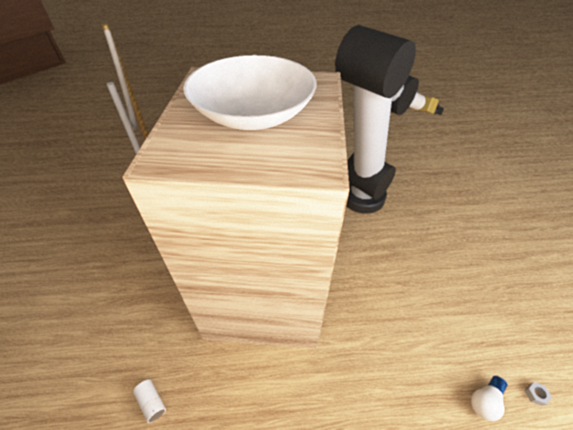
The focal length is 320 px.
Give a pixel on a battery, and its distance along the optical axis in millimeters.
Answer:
[149,400], 563 millimeters

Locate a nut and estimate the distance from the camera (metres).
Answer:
[541,391], 0.597 metres

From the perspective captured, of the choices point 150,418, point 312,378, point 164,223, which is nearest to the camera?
point 164,223

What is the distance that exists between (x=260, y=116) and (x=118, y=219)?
70.4 cm

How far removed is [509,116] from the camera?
1.248 m

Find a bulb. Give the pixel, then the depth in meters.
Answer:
[490,399], 0.551 meters

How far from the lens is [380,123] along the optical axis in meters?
0.673

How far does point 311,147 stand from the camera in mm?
378

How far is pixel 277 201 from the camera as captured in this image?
34.5 cm

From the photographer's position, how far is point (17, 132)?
3.828 feet

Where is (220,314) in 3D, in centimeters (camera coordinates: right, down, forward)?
(-11.7, 17.7, 57.1)

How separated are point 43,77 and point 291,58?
44.98 inches

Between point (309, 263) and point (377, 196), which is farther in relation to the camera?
point (377, 196)

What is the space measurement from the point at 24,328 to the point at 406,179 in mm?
1039

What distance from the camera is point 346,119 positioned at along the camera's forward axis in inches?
48.34

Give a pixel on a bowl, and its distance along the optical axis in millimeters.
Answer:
(250, 90), 454 millimeters

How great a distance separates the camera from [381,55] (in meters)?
0.537

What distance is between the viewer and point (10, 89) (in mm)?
1382

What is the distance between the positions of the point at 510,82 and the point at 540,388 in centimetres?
134.2

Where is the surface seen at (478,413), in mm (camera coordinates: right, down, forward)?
(333, 344, 559)

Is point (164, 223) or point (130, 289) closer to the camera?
point (164, 223)
